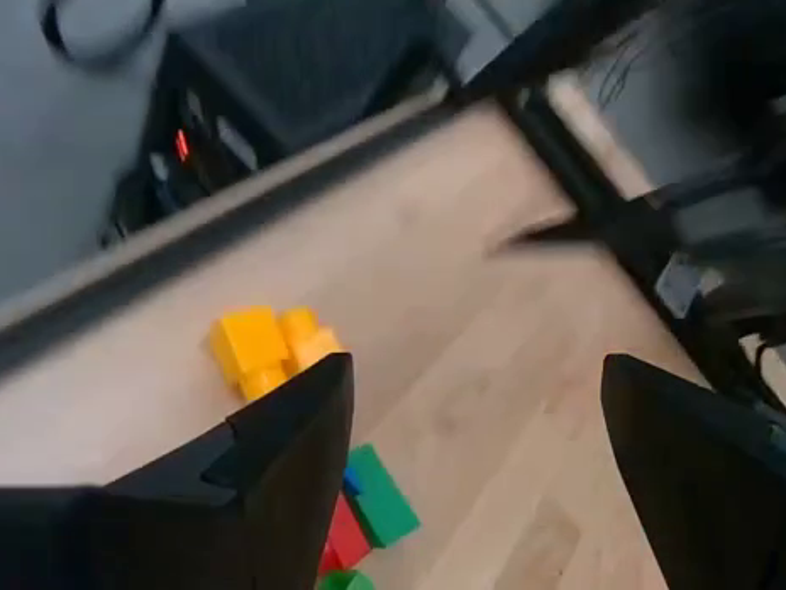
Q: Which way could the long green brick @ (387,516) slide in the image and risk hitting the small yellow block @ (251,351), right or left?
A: Left.
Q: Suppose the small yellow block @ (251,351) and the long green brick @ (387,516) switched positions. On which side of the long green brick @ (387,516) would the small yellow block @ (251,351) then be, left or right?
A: Right.
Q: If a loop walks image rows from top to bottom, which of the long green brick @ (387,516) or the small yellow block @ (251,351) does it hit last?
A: The long green brick.
